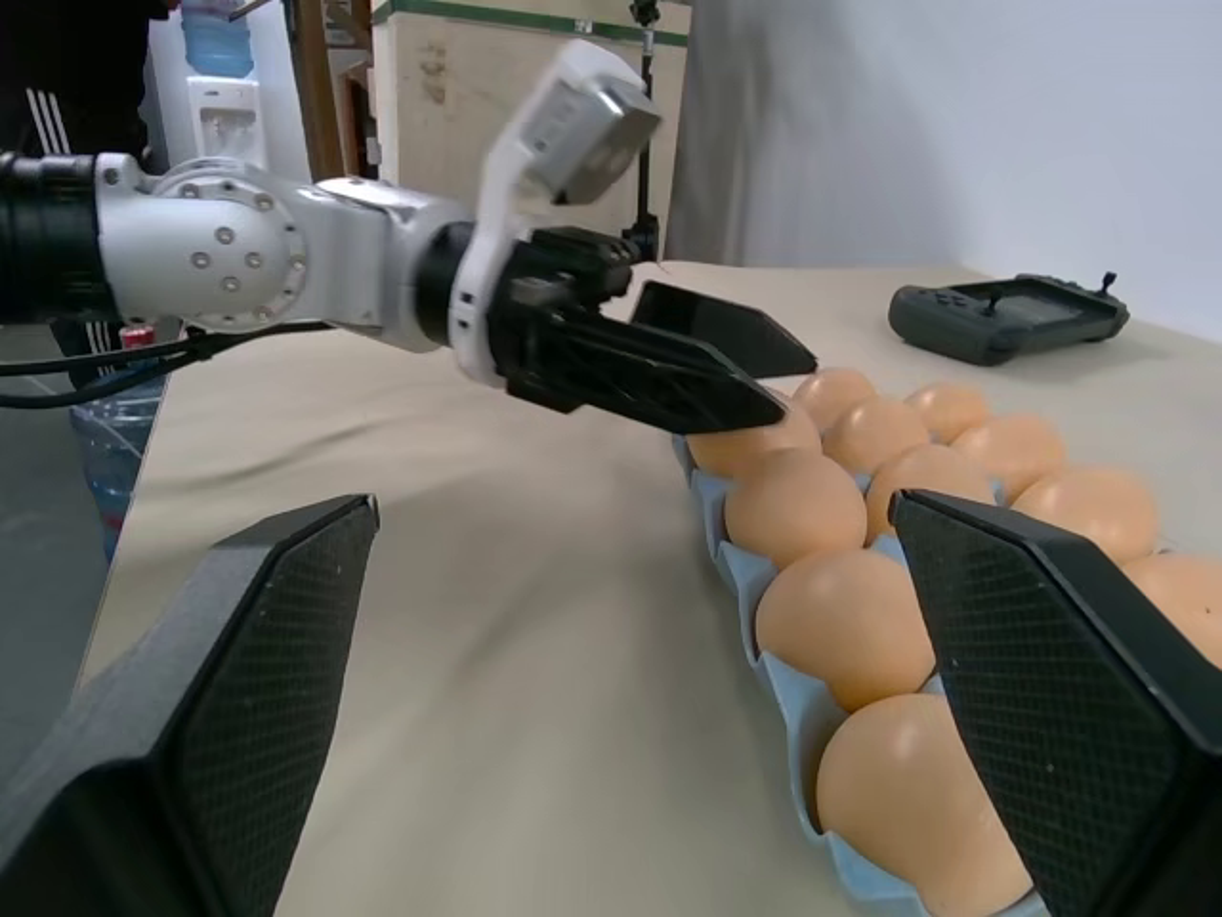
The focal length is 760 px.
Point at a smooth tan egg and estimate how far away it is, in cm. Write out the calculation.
Position in the image: (795, 507)
Endpoints: (726, 524), (855, 489)
Size in the image = √((855 - 726)² + (524 - 489)²) = 134 px
Real size ≈ 4.1 cm
Depth = focal length · real size / size in the image = 760 · 4.1 / 134 = 23.3 cm
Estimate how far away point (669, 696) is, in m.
0.21
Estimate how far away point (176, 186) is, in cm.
24.6
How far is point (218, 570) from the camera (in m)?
0.07
